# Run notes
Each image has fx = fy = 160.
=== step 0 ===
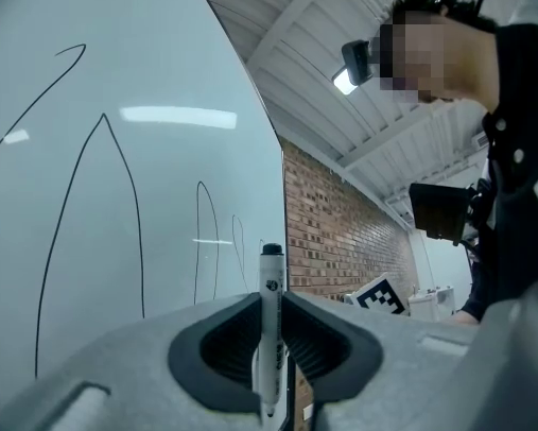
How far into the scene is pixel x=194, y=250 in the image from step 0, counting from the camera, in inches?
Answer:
6
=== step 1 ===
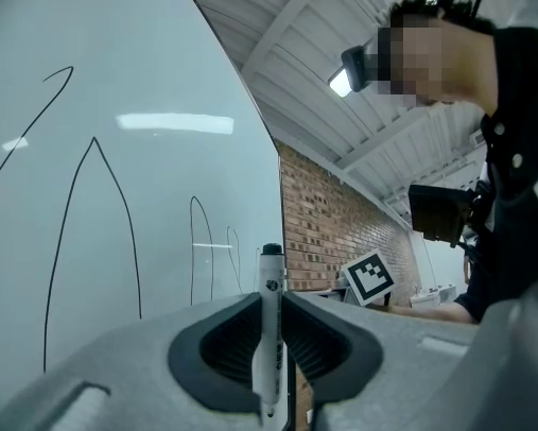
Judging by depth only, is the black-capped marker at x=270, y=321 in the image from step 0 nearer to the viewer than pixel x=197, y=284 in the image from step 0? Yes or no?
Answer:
yes
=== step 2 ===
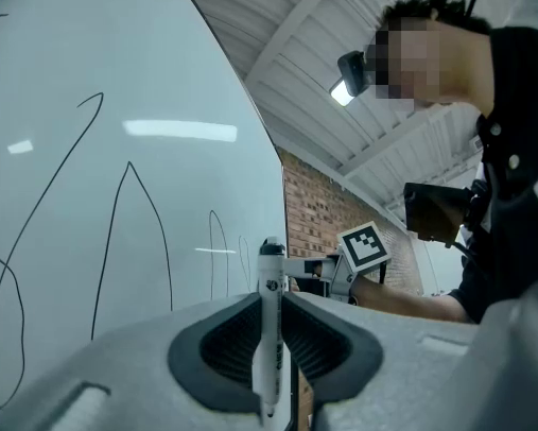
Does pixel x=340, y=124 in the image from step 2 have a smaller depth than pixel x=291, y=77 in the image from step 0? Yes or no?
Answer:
no
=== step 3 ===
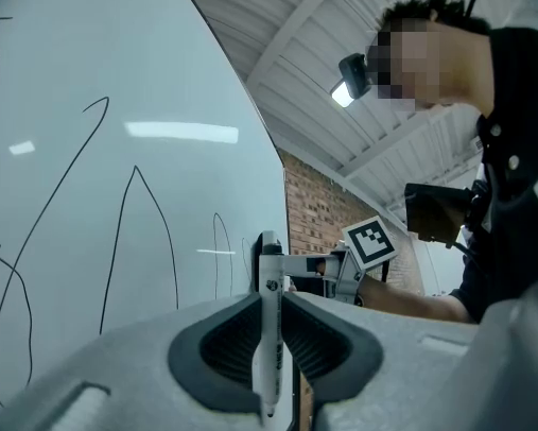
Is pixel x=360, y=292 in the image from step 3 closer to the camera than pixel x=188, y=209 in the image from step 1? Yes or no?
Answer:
no
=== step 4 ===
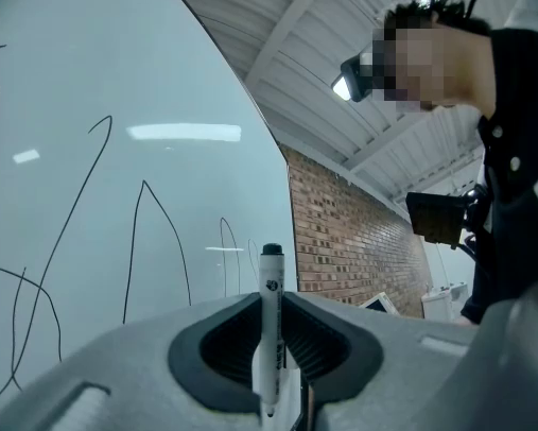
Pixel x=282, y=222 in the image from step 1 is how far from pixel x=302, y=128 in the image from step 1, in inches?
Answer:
67
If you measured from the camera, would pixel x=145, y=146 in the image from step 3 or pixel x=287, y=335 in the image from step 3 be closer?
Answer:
pixel x=287, y=335 in the image from step 3
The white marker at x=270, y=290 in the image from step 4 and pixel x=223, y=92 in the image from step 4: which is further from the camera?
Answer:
pixel x=223, y=92 in the image from step 4
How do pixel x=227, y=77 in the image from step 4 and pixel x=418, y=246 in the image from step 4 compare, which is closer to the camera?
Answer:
pixel x=227, y=77 in the image from step 4
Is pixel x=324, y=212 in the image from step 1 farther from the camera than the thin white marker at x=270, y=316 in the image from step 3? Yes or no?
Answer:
yes
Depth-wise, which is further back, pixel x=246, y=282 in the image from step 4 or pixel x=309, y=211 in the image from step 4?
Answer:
pixel x=309, y=211 in the image from step 4
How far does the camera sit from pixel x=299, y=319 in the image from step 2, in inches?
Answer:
3
